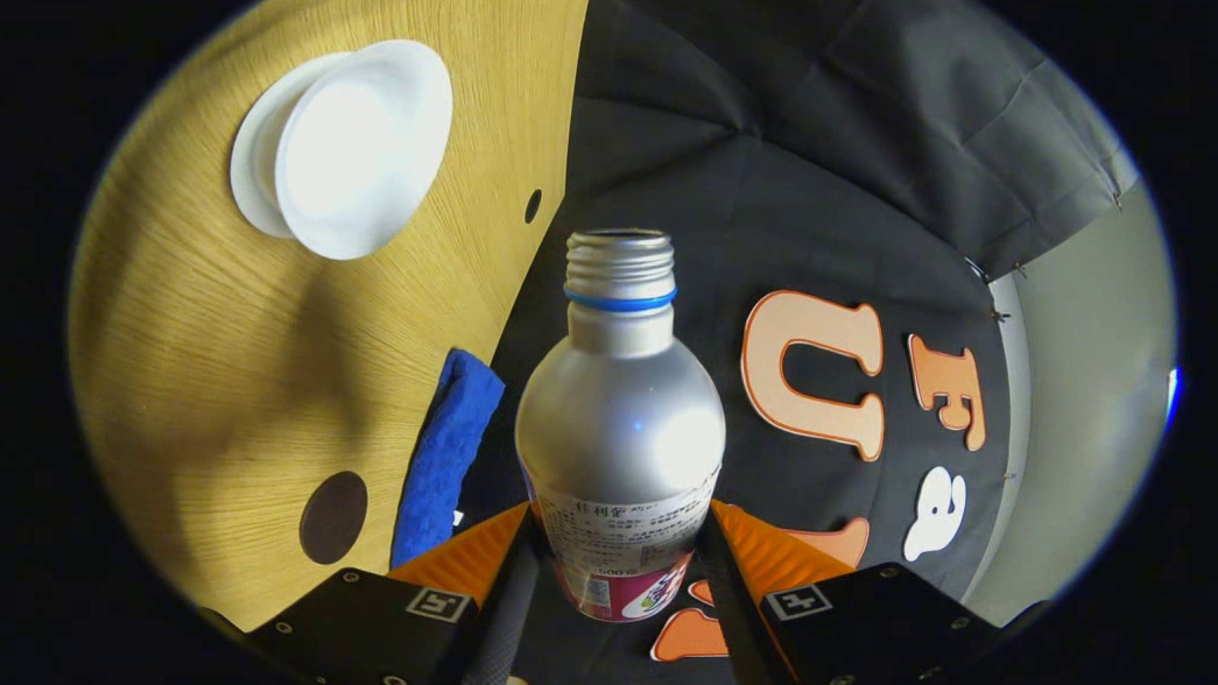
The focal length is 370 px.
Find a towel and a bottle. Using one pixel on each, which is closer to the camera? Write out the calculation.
Towel: at (469, 389), depth ~ 42.4 cm
Bottle: at (619, 426), depth ~ 8.3 cm
Comparison: 8.3 < 42.4
Closer: bottle
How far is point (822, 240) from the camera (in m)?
0.66
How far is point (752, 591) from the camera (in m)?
0.07
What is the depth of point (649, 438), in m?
0.08
